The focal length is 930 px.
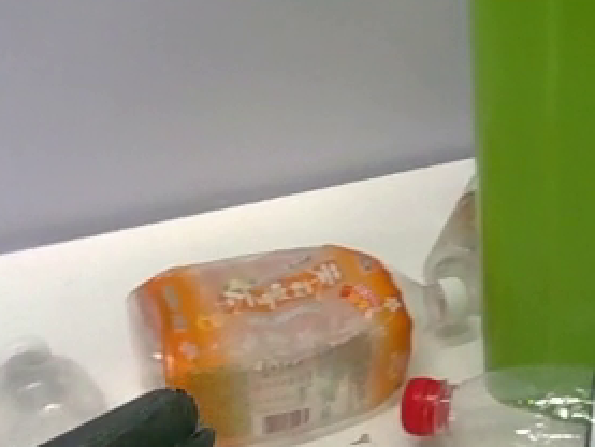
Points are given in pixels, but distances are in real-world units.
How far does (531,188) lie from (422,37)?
318mm

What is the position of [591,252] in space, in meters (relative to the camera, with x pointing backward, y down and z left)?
(-0.452, 0.014, -0.148)

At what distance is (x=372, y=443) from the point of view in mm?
529

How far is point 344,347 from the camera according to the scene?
51.8 cm

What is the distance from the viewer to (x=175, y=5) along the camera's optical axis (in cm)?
68.2

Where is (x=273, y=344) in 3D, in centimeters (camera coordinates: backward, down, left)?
(-51.9, 6.7, 1.1)

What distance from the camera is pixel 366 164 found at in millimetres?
786

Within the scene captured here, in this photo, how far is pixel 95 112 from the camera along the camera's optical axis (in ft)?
2.318

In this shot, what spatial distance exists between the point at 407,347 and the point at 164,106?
279 mm

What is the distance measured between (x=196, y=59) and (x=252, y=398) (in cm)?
28.8

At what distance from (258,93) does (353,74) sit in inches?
2.92

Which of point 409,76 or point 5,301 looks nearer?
point 5,301

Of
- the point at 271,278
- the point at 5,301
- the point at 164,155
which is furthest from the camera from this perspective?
the point at 164,155

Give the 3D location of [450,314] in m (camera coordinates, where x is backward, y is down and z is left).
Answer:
(-0.587, 0.058, -0.098)

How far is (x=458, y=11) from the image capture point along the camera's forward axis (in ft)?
2.414

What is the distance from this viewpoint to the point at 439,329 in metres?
0.596

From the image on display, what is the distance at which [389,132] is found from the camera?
0.775m

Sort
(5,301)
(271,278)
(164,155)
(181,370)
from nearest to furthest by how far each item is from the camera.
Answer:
(181,370)
(271,278)
(5,301)
(164,155)

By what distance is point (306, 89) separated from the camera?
738 mm

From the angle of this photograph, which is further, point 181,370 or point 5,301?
point 5,301

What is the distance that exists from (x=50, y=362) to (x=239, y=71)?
0.876 feet

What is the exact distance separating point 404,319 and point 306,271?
0.219ft
